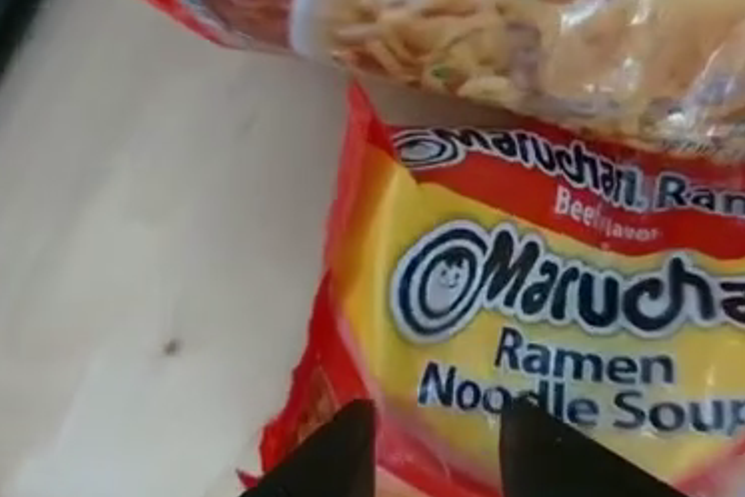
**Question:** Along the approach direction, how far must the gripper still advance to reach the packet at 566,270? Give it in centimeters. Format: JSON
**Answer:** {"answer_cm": 2.6}

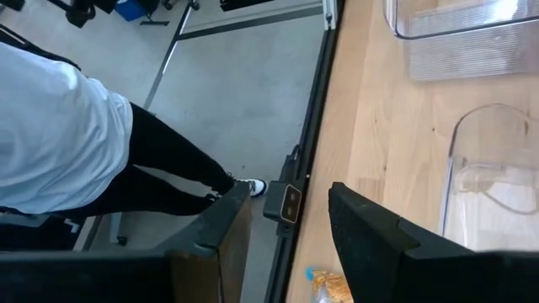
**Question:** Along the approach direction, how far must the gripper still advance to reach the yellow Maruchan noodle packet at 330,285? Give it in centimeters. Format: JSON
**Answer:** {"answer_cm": 12.9}

